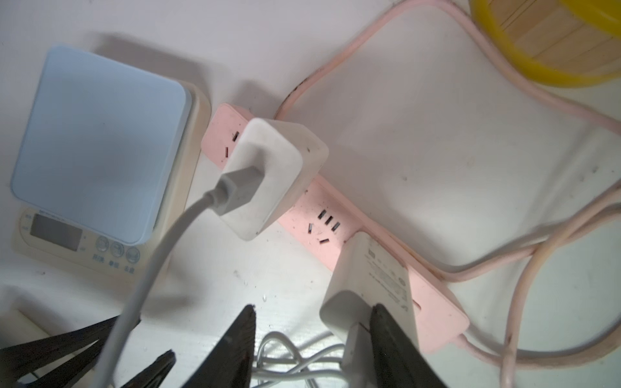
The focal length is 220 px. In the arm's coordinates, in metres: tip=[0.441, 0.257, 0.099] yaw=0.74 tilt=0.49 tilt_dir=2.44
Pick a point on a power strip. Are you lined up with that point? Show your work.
Power strip: at (324, 219)
Going straight down, the gripper lands at: (313, 315)
Offset right in the image ≈ 0.005 m
Offset up in the image ≈ 0.035 m
Image right, in the arm's axes = (cos(yaw), sin(yaw)) = (cos(0.74), sin(0.74)) = (0.738, 0.674)
Image up, in the arm's axes = (-sin(yaw), cos(yaw)) = (-0.674, 0.738)
Move = offset right × image right + offset up × image up = 0.005 × (0.738, 0.674) + 0.035 × (-0.674, 0.738) = (-0.020, 0.029) m
Target = tip + move = (0.441, 0.257) + (-0.020, 0.029) = (0.421, 0.286) m
Distance to move = √((-0.020)² + 0.029²) = 0.035 m
Lined up (within 0.02 m)? 0.035 ≥ 0.02, so no
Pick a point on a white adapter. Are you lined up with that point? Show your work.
White adapter: at (369, 280)
Going straight down, the gripper lands at: (313, 315)
Offset right in the image ≈ 0.027 m
Offset up in the image ≈ 0.010 m
Image right, in the arm's axes = (cos(yaw), sin(yaw)) = (cos(0.74), sin(0.74)) = (0.738, 0.674)
Image up, in the arm's axes = (-sin(yaw), cos(yaw)) = (-0.674, 0.738)
Move = offset right × image right + offset up × image up = 0.027 × (0.738, 0.674) + 0.010 × (-0.674, 0.738) = (0.013, 0.026) m
Target = tip + move = (0.441, 0.257) + (0.013, 0.026) = (0.454, 0.283) m
Distance to move = √(0.013² + 0.026²) = 0.029 m
Lined up (within 0.02 m)? 0.029 ≥ 0.02, so no
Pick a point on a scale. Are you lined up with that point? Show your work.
Scale: at (91, 227)
Going straight down, the gripper lands at: (313, 315)
Offset right in the image ≈ -0.170 m
Offset up in the image ≈ 0.026 m
Image right, in the arm's axes = (cos(yaw), sin(yaw)) = (cos(0.74), sin(0.74)) = (0.738, 0.674)
Image up, in the arm's axes = (-sin(yaw), cos(yaw)) = (-0.674, 0.738)
Move = offset right × image right + offset up × image up = -0.170 × (0.738, 0.674) + 0.026 × (-0.674, 0.738) = (-0.143, -0.095) m
Target = tip + move = (0.441, 0.257) + (-0.143, -0.095) = (0.298, 0.162) m
Distance to move = √((-0.143)² + (-0.095)²) = 0.172 m
Lined up (within 0.02 m)? 0.172 ≥ 0.02, so no
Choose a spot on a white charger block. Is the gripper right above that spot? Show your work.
White charger block: at (279, 147)
Going straight down, the gripper lands at: (313, 315)
Offset right in the image ≈ -0.015 m
Offset up in the image ≈ 0.069 m
Image right, in the arm's axes = (cos(yaw), sin(yaw)) = (cos(0.74), sin(0.74)) = (0.738, 0.674)
Image up, in the arm's axes = (-sin(yaw), cos(yaw)) = (-0.674, 0.738)
Move = offset right × image right + offset up × image up = -0.015 × (0.738, 0.674) + 0.069 × (-0.674, 0.738) = (-0.058, 0.041) m
Target = tip + move = (0.441, 0.257) + (-0.058, 0.041) = (0.383, 0.298) m
Distance to move = √((-0.058)² + 0.041²) = 0.071 m
Lined up (within 0.02 m)? 0.071 ≥ 0.02, so no
